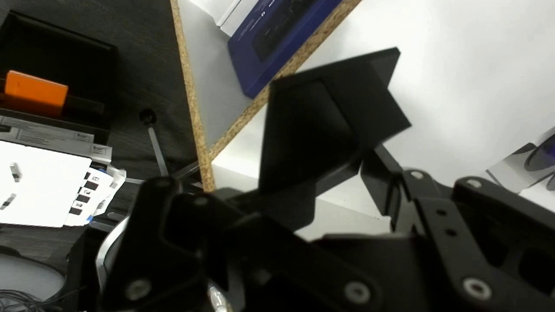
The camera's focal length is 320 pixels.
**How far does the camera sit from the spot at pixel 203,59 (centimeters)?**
About 34.6 centimeters from the camera.

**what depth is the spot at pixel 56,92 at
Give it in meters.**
Depth: 0.939 meters.

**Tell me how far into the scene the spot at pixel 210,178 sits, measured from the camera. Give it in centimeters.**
Maybe 22.9 centimeters.

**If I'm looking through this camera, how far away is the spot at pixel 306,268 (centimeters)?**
7.6 centimeters, roughly.

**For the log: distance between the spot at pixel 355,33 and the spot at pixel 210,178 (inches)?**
Around 5.4 inches, point to point.

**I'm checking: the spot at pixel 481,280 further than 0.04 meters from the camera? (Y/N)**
Y

